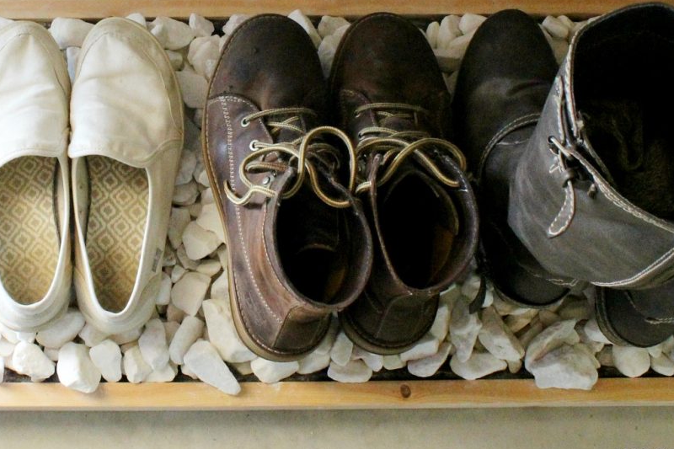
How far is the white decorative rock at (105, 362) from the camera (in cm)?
97.1
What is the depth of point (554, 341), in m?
0.99
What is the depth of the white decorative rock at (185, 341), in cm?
98.1
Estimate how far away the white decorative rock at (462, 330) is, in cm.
97.8
